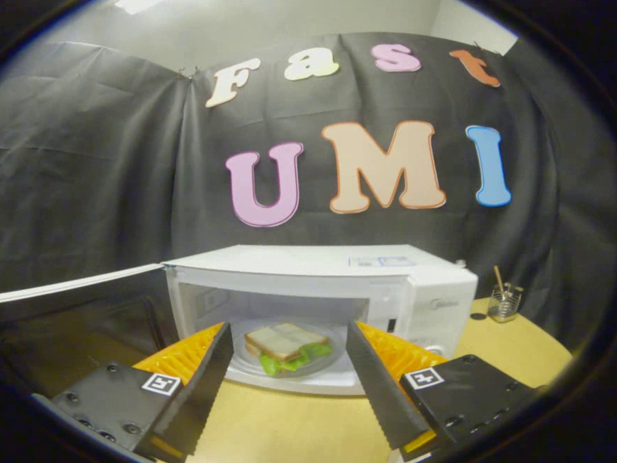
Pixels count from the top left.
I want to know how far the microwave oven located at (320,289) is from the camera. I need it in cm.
Estimated at 22.8 cm.
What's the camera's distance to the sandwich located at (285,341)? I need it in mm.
It's about 322 mm away.
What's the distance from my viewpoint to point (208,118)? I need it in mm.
About 784 mm.
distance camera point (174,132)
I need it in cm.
The depth is 77.2 cm.
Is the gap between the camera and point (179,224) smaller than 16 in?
no
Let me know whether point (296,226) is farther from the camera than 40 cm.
yes
